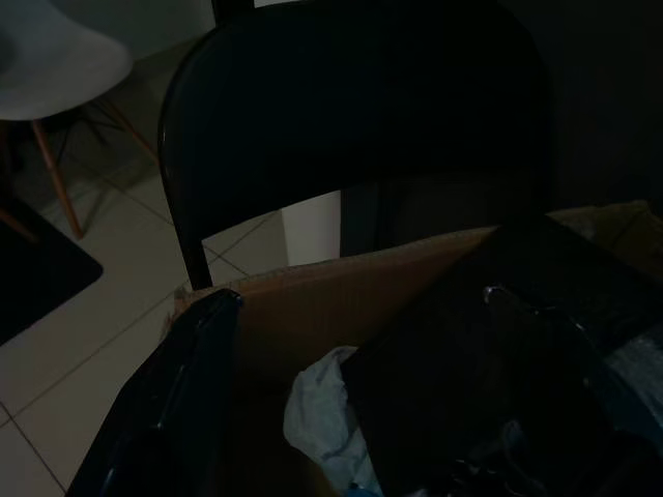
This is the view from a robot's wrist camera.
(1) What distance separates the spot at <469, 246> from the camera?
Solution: approx. 38.7 cm
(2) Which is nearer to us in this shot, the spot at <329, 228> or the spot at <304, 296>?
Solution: the spot at <304, 296>
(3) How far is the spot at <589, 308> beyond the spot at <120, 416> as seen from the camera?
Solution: approx. 21.2 cm
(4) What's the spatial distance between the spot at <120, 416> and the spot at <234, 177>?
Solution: approx. 34.8 cm
